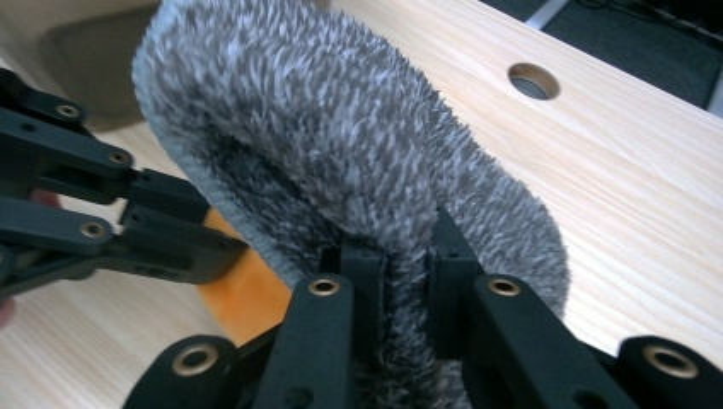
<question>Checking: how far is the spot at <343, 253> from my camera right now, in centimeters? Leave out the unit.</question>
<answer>8</answer>
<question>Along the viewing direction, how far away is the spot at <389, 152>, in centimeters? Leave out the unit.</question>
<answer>8</answer>
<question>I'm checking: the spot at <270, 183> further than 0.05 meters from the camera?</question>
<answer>Yes.</answer>
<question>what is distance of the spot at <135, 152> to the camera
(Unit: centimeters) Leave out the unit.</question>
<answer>24</answer>
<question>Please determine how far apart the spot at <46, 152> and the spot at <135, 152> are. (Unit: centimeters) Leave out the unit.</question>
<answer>13</answer>
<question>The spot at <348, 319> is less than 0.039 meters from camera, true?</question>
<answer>No.</answer>
